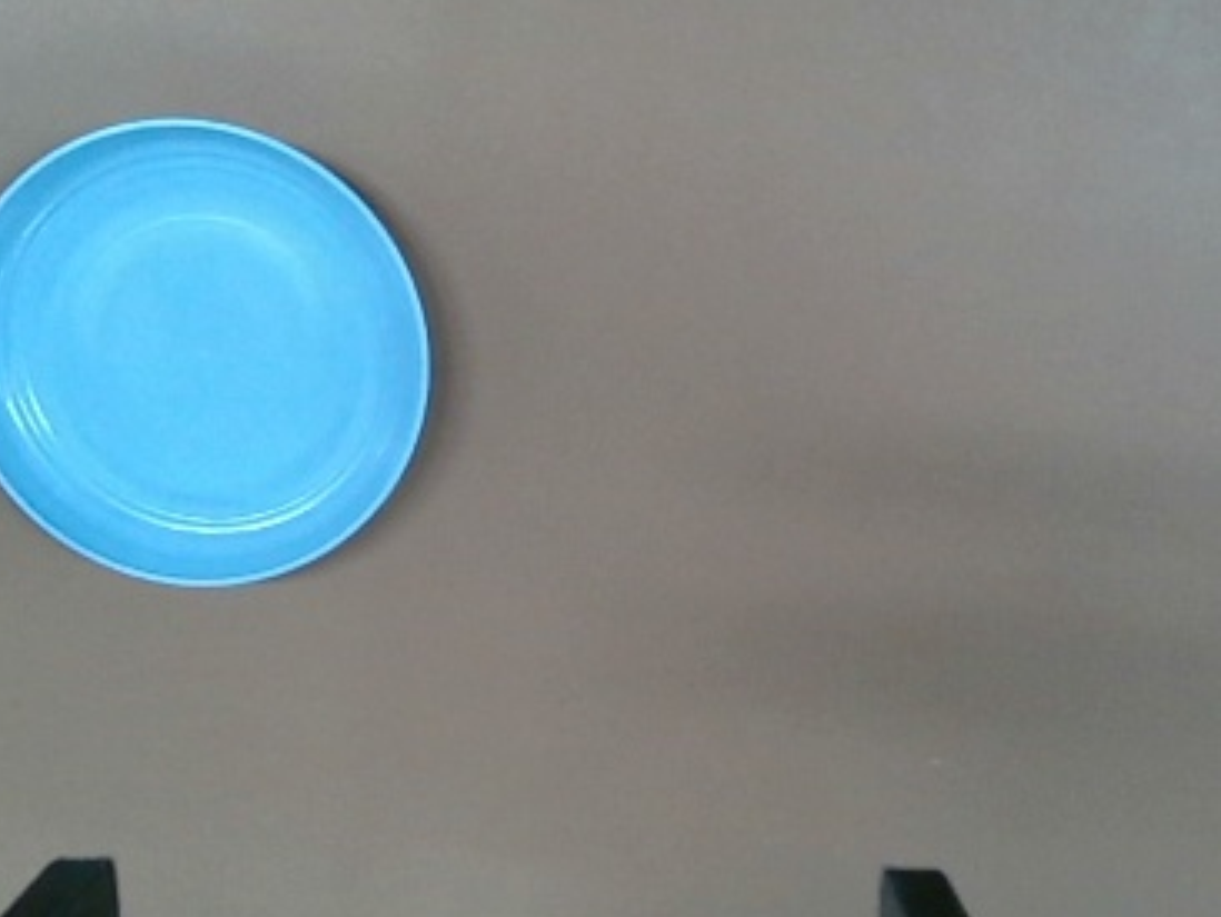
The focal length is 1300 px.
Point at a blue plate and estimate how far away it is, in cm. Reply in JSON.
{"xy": [191, 348], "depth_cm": 55.2}
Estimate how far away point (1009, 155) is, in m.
0.55
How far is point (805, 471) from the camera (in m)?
0.58
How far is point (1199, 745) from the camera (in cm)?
61.4
